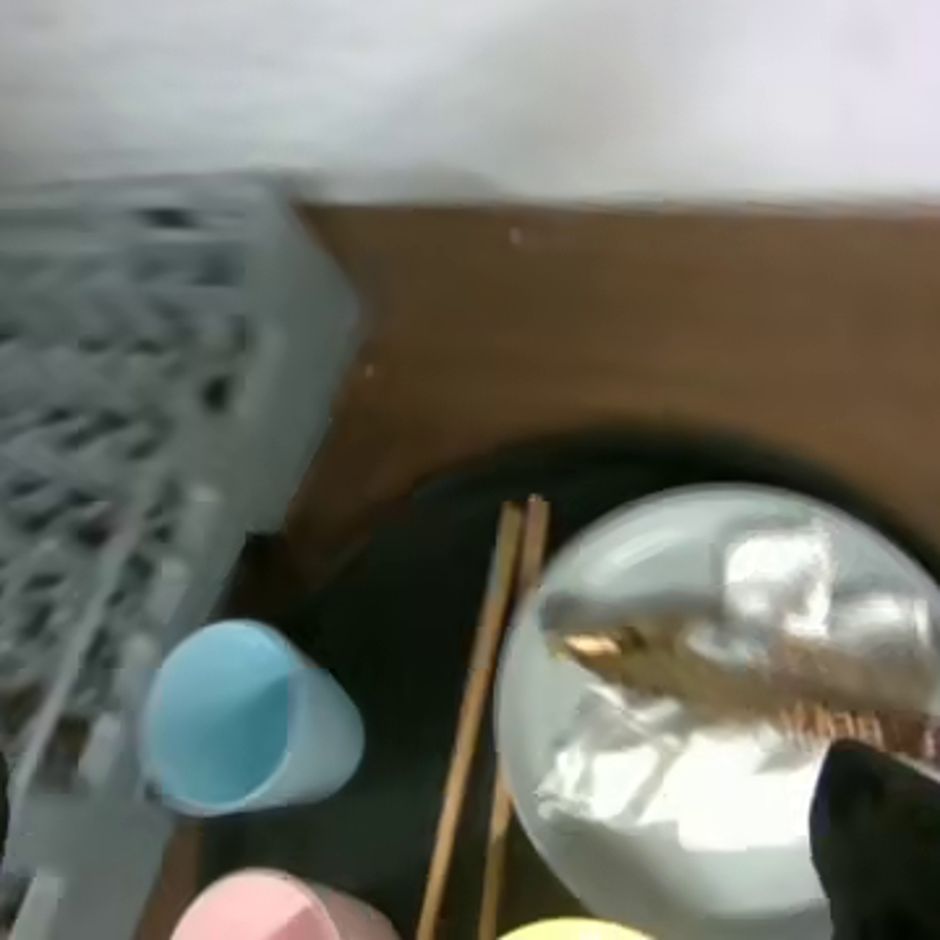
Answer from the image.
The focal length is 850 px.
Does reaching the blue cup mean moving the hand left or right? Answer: Left
